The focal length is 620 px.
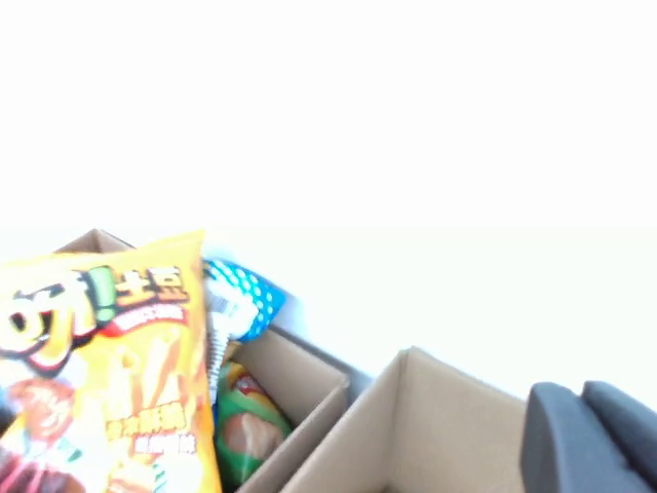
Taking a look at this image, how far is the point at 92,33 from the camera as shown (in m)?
0.471

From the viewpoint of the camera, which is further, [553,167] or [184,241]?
[184,241]

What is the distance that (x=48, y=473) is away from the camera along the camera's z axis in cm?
33.5

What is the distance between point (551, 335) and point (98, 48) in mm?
388

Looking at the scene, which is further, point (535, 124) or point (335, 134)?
point (335, 134)

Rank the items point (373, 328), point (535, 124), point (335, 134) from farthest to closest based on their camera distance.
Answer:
1. point (373, 328)
2. point (335, 134)
3. point (535, 124)

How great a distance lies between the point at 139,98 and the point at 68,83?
8.2 cm

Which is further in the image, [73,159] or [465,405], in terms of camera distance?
[73,159]

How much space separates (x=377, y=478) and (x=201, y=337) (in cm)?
19.0

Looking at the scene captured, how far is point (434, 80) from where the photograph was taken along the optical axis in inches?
13.47

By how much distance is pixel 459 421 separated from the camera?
0.458m

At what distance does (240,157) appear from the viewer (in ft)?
1.509

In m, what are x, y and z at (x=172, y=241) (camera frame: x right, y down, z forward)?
(-0.117, -0.014, 0.477)

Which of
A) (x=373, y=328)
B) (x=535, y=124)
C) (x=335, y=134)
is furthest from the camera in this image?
(x=373, y=328)

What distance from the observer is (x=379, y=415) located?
1.501 ft

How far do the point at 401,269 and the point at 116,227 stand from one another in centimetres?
30.9

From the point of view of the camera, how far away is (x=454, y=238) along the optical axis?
0.397m

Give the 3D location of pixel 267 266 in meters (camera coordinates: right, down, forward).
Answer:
(-0.049, 0.005, 0.511)

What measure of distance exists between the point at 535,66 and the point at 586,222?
0.300 ft

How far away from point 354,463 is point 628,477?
381mm

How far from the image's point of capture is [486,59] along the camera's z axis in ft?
1.052

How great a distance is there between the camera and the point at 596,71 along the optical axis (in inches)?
11.62

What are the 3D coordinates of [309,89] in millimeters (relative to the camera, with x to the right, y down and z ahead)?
(-11, -107, 391)
